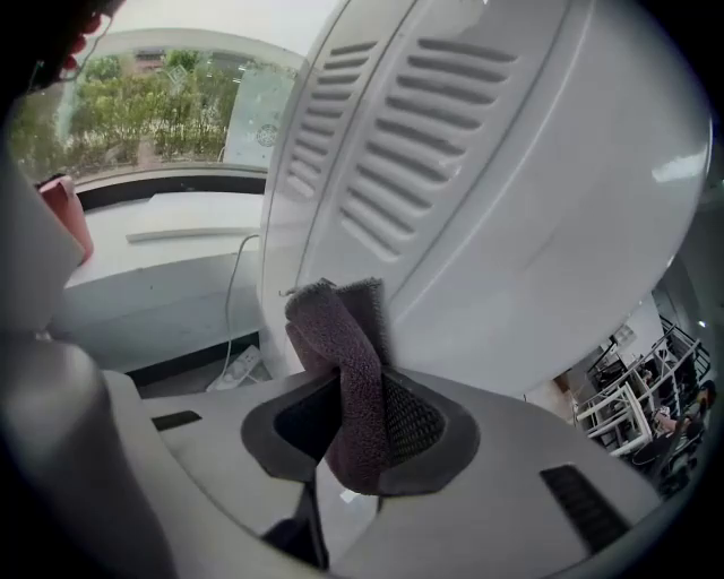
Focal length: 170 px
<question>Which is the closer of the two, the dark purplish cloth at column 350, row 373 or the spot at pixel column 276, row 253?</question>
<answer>dark purplish cloth at column 350, row 373</answer>
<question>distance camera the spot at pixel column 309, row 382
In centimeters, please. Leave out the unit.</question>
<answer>7.9</answer>
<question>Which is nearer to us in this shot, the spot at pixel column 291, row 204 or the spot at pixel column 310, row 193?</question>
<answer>spot at pixel column 310, row 193</answer>
